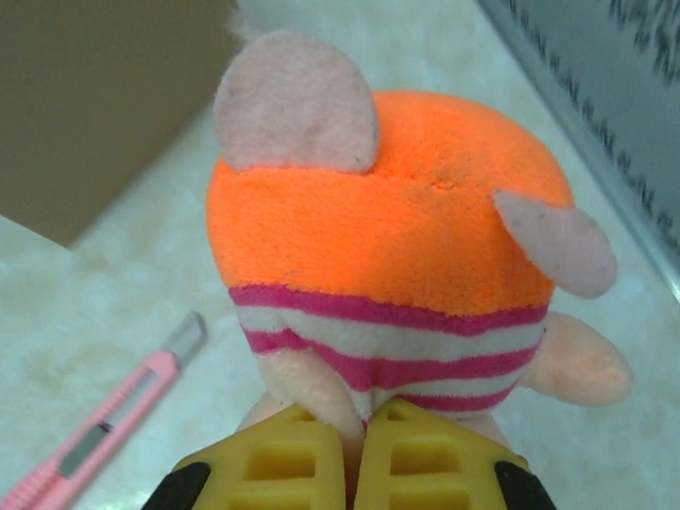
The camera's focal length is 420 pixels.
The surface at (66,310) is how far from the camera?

The camera is 12.4 in from the surface at (66,310).

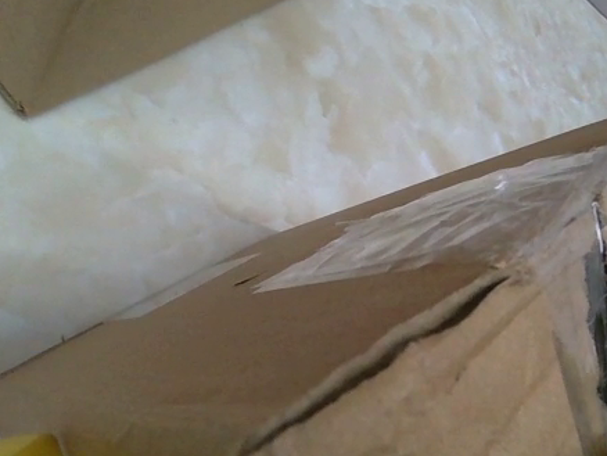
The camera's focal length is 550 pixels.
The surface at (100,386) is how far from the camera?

The camera is 3.9 in from the surface at (100,386).

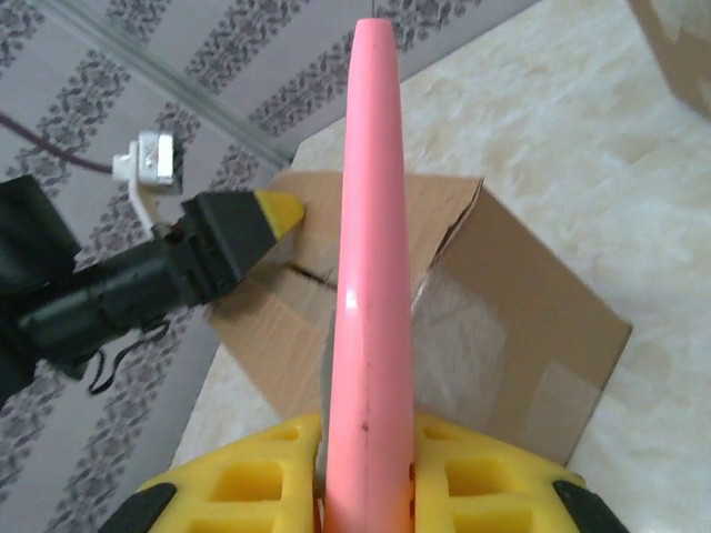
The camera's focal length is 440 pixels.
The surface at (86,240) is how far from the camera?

The camera is 27.1 in from the surface at (86,240).

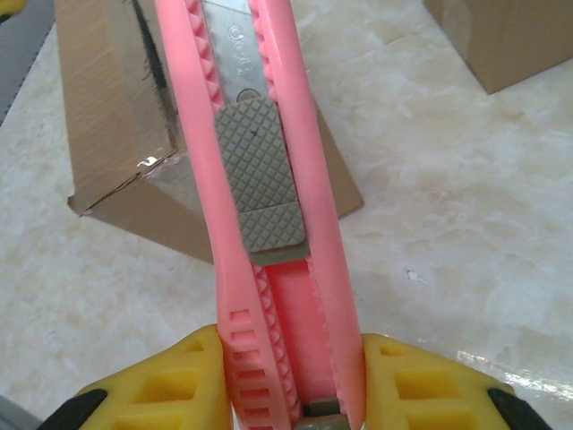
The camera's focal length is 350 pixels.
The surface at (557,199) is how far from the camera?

The camera is 9.9 in from the surface at (557,199).

